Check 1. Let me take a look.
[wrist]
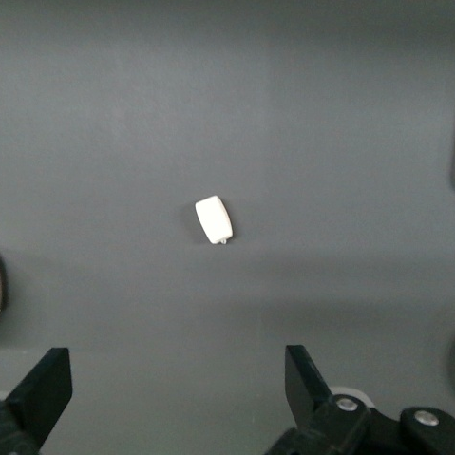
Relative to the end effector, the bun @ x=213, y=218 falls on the right.
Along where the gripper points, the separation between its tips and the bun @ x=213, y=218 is 34.9 centimetres.
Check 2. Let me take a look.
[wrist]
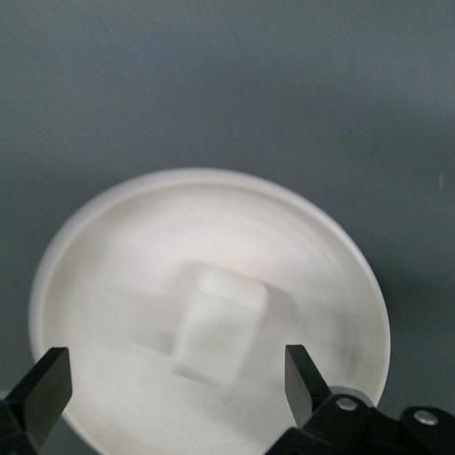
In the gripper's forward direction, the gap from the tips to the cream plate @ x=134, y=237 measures 5.8 centimetres.
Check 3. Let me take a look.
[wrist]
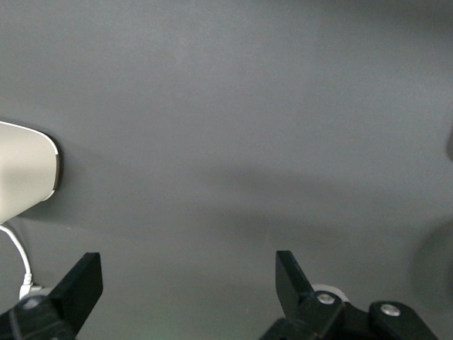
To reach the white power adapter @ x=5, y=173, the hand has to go left.
